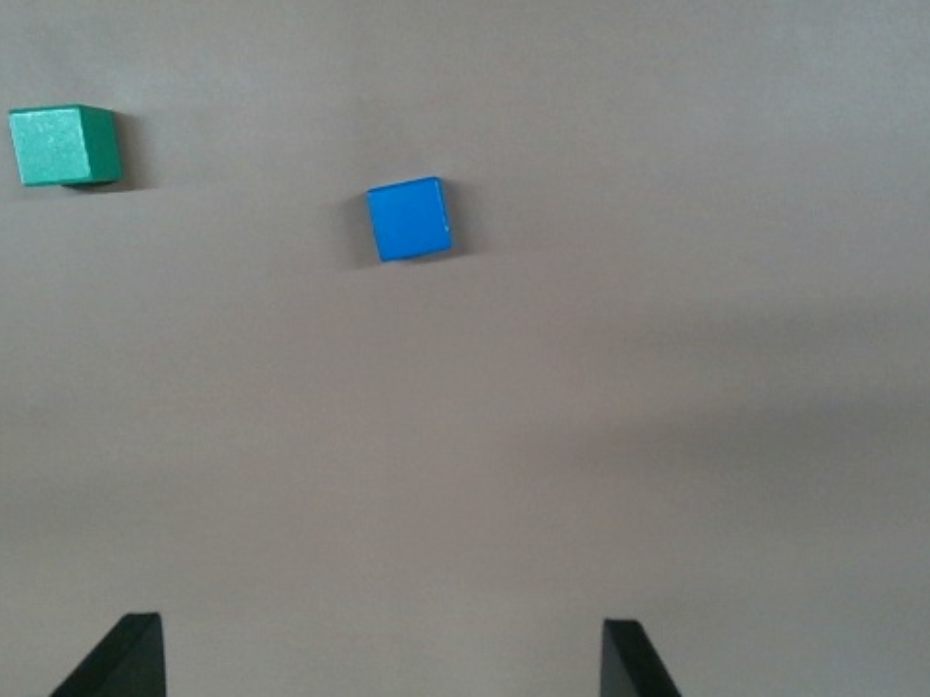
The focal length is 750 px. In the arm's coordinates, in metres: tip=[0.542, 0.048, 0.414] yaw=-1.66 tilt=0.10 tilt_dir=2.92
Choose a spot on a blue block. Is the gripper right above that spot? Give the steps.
Blue block: at (407, 208)
Spot straight below the gripper: (427, 323)
Offset right in the image ≈ -0.011 m
Offset up in the image ≈ 0.087 m
Image right, in the arm's axes = (cos(yaw), sin(yaw)) = (cos(-1.66), sin(-1.66)) = (-0.089, -0.996)
Image up, in the arm's axes = (-sin(yaw), cos(yaw)) = (0.996, -0.089)
Move = offset right × image right + offset up × image up = -0.011 × (-0.089, -0.996) + 0.087 × (0.996, -0.089) = (0.088, 0.003) m
Target = tip + move = (0.542, 0.048) + (0.088, 0.003) = (0.630, 0.051) m
Distance to move = √(0.088² + 0.003²) = 0.088 m
Lined up (within 0.02 m)? 0.088 ≥ 0.02, so no
